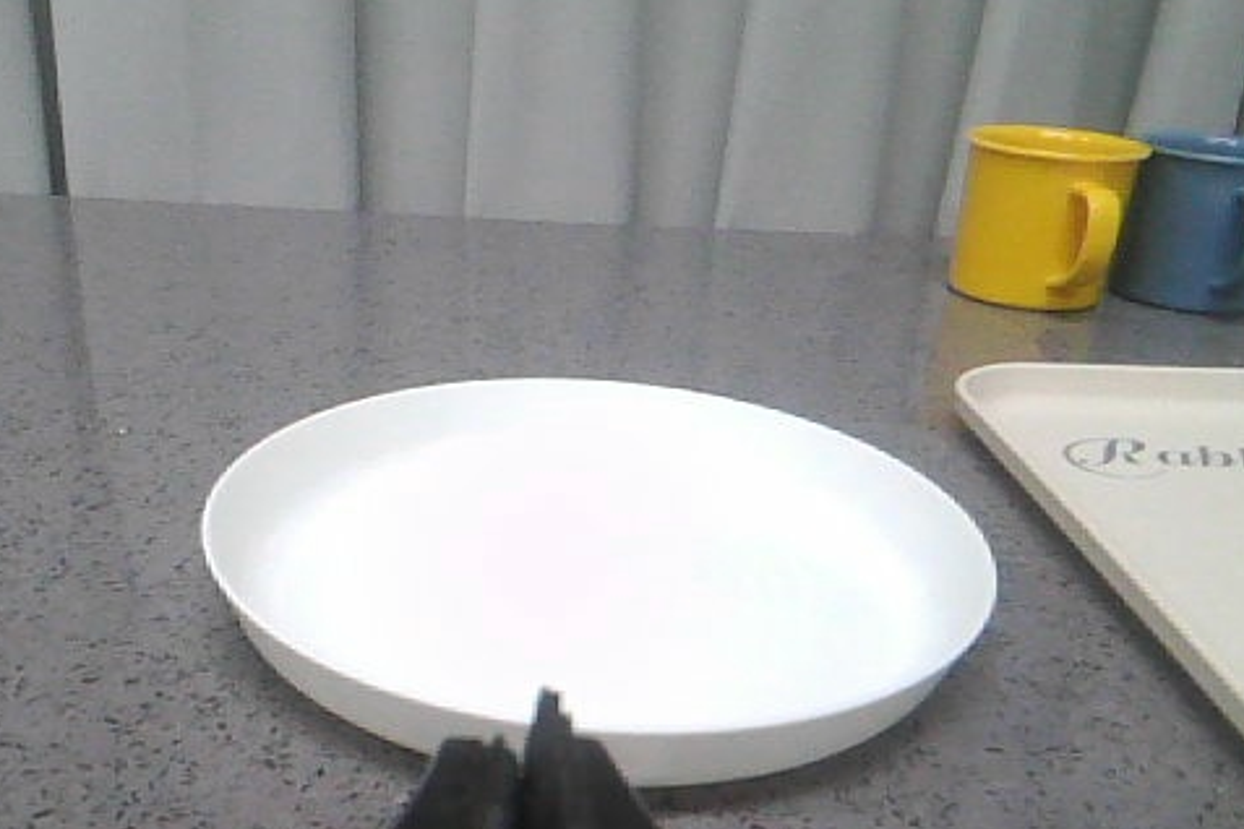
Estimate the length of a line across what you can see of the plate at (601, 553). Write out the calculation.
Physical size ≈ 17.2 cm
Edge pixels: (201, 516), (979, 638)
Size in pixels = √((979 - 201)² + (638 - 516)²) = 788 px
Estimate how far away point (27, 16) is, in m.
0.651
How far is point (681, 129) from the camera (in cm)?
68.7
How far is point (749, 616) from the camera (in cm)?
30.2
